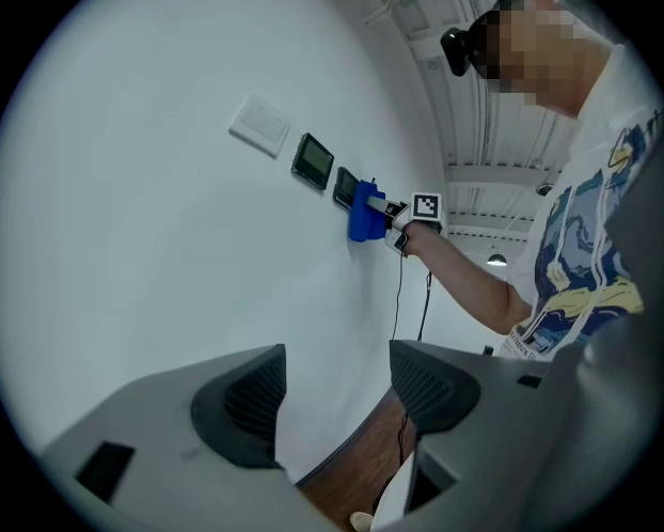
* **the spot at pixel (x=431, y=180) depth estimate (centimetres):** 115.0
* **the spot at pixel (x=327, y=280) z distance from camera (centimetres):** 36.6
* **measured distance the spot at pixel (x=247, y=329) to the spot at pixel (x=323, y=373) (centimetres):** 27.9
